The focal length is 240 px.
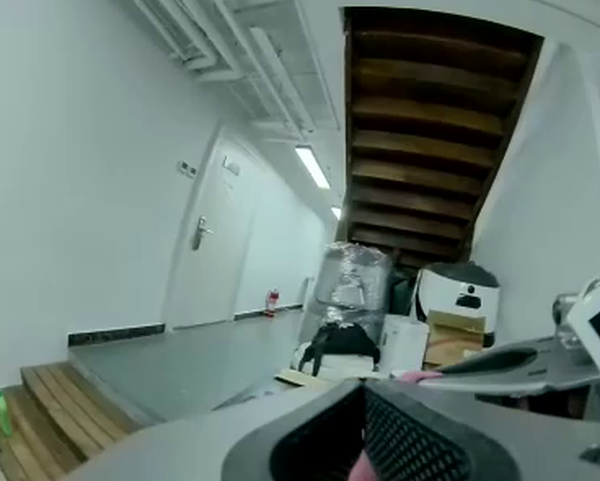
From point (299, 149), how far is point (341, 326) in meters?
2.336

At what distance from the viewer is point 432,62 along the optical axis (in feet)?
4.308

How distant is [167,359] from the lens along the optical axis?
1.737 meters

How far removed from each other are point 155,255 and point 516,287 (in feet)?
8.950

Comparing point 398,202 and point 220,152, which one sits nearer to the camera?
point 398,202

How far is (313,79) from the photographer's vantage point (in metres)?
2.071

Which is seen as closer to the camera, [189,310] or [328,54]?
[328,54]

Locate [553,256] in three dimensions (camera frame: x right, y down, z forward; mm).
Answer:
(1265, 64, 834)

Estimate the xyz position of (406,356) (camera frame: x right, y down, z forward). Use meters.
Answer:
(0.499, 0.569, 1.041)

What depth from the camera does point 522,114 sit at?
1.335 m

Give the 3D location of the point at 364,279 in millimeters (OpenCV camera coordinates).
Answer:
(410, 254, 1539)

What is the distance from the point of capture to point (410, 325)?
3.503 feet

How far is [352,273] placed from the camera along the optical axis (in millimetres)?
1561

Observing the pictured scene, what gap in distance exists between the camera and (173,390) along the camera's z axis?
137.9cm

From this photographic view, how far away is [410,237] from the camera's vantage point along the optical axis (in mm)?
2448

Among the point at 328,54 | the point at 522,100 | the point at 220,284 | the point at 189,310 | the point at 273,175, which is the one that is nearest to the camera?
the point at 522,100

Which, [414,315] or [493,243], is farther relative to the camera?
[493,243]

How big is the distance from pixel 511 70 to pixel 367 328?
77.45 inches

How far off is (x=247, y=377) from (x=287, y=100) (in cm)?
240.6

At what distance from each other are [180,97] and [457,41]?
6.846 ft

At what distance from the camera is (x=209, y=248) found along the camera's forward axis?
2.644 m

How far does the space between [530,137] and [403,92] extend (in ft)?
3.235

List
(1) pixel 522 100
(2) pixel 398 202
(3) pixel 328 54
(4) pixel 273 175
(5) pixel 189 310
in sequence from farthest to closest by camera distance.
(4) pixel 273 175, (5) pixel 189 310, (2) pixel 398 202, (3) pixel 328 54, (1) pixel 522 100
